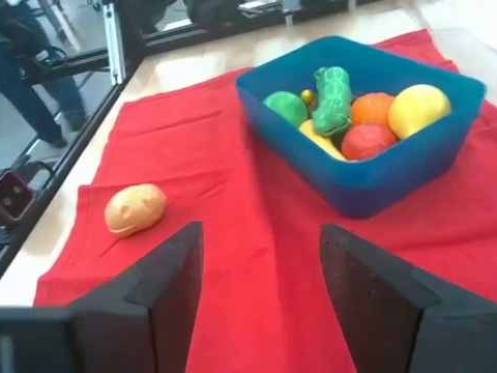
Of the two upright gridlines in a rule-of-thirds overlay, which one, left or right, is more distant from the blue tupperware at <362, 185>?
left
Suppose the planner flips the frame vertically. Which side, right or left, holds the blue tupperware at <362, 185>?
right
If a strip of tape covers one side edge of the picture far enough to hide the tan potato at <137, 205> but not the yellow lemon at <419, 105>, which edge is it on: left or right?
left
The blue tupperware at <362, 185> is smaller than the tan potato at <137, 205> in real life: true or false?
false
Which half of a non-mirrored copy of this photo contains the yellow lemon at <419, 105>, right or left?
right
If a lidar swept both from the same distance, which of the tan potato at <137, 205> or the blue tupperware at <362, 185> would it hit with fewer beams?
the tan potato
